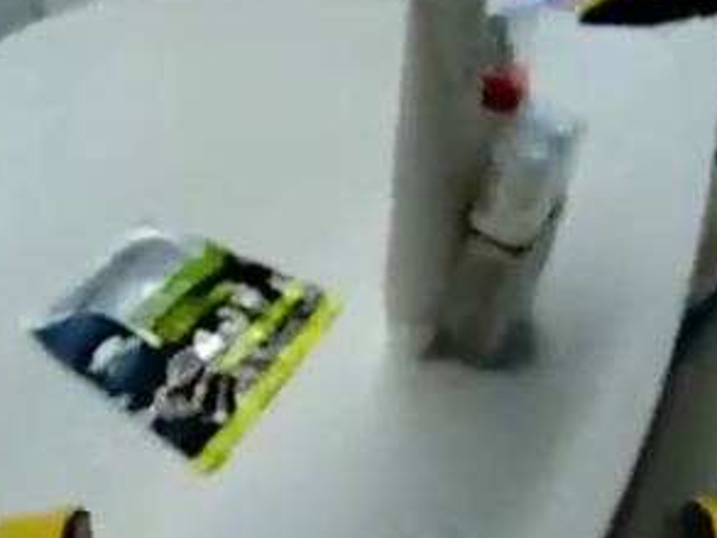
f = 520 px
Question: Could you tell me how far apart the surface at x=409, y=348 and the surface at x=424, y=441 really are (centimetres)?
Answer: 4.8

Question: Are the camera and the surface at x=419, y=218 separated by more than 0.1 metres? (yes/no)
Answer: Yes

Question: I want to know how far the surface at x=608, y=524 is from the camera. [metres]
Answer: 0.188

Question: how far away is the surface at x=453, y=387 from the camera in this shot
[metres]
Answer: 0.244

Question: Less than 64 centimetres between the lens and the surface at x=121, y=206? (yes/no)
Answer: Yes

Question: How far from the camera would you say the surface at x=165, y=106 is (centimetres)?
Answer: 46.9

